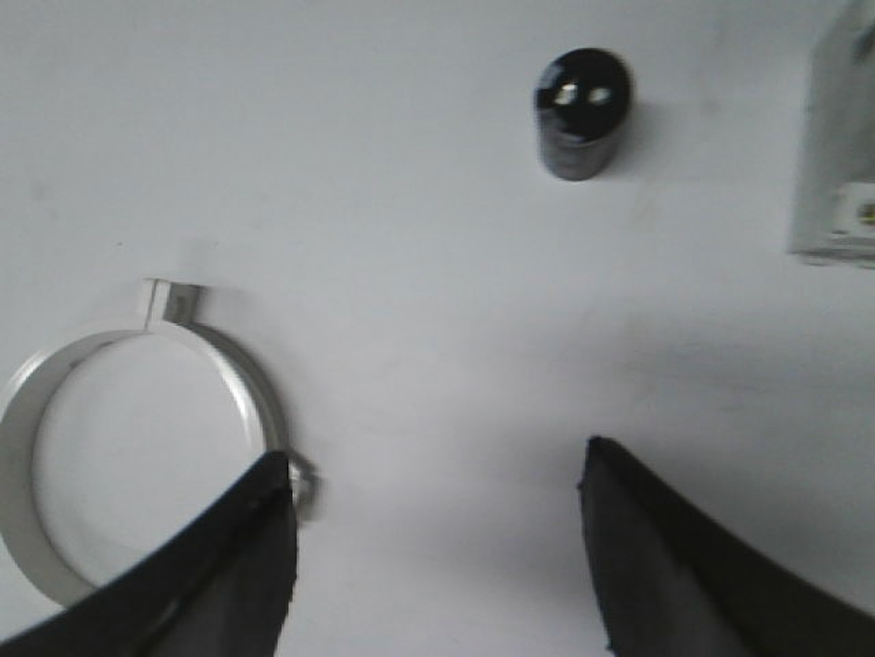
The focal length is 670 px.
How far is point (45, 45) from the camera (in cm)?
30.8
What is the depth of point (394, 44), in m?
0.279
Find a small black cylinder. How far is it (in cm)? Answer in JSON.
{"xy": [584, 95], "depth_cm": 21.4}
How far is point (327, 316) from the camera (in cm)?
27.4
